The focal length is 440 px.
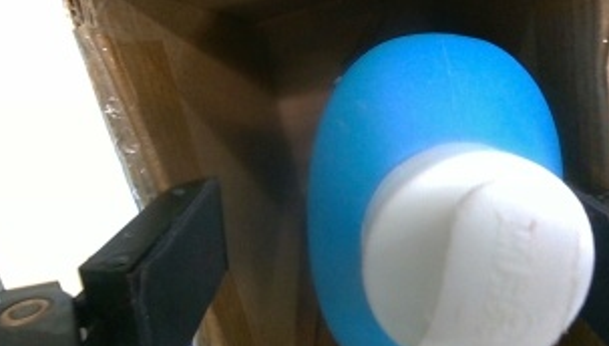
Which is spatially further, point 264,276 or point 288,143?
point 288,143

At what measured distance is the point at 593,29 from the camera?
79 millimetres

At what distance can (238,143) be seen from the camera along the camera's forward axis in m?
0.162

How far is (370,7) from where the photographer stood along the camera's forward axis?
229 millimetres

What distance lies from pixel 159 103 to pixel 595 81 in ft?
0.316

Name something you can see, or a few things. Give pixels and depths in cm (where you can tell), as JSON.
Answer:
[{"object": "white cap", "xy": [475, 254]}, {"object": "blue bottle", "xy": [421, 121]}, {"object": "open cardboard box", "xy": [220, 61], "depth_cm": 16.3}]

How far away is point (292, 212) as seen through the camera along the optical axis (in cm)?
22.4

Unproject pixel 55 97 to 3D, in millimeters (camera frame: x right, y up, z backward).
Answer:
(-152, 46, -280)

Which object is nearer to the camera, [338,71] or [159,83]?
[159,83]

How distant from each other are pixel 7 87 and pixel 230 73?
0.194 metres

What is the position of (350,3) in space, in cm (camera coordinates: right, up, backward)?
(2.5, 9.0, -22.9)

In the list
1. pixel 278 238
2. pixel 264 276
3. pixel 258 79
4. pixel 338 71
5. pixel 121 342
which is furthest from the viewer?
pixel 338 71

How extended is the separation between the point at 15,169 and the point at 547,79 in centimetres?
32.1

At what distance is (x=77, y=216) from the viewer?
0.990 ft

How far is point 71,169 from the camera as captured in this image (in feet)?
0.959

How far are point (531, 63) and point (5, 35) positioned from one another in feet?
0.976

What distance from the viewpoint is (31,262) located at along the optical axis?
0.319 meters

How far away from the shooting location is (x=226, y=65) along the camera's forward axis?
169 millimetres
